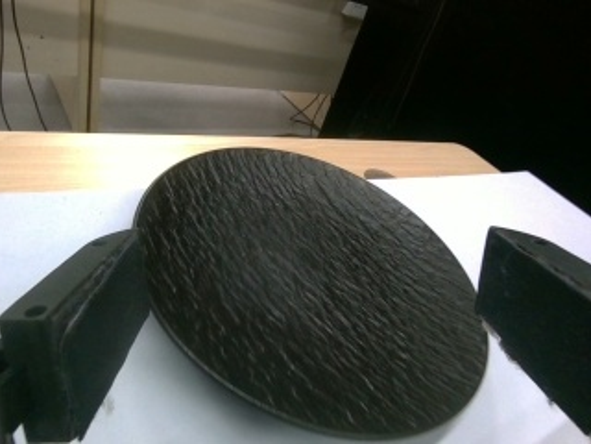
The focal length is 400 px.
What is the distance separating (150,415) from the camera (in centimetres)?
15.5

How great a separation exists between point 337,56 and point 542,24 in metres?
0.809

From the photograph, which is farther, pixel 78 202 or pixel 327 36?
pixel 327 36

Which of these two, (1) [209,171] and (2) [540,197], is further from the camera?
(2) [540,197]

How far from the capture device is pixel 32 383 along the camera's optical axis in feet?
0.197

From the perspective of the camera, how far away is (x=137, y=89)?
5.527 ft

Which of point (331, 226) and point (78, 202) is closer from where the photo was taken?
point (78, 202)

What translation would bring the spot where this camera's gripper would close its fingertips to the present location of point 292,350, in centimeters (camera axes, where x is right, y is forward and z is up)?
(-0.5, 7.4, -5.3)

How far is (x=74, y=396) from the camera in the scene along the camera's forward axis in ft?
0.208

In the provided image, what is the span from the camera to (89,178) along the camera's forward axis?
27.9cm

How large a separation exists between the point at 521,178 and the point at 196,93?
5.271 ft

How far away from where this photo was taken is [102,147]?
0.310m

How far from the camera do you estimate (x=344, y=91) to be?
1.394 metres

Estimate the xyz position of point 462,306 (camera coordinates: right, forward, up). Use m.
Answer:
(0.100, 0.247, -0.051)

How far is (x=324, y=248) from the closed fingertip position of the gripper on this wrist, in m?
0.146

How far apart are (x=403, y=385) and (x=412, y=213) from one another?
145 millimetres

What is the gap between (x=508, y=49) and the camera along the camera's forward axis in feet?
3.869

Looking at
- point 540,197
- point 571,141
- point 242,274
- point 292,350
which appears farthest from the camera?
point 571,141

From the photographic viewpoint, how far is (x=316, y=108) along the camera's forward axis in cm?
212.0

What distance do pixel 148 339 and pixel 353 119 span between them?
139.0cm

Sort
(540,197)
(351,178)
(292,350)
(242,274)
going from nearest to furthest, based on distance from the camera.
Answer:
(292,350) → (242,274) → (351,178) → (540,197)

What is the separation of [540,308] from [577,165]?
1153 millimetres

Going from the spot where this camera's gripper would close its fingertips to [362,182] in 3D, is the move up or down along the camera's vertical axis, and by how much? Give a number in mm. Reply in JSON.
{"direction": "up", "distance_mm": 38}

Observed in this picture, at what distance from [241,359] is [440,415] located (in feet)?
0.301

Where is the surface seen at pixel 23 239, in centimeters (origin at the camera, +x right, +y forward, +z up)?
(-13.7, 19.3, -0.9)

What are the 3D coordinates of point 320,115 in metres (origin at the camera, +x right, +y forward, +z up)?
(0.128, 2.127, 0.561)

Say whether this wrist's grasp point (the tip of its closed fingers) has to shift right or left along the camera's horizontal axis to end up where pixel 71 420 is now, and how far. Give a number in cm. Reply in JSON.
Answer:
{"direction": "left", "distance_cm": 4.0}
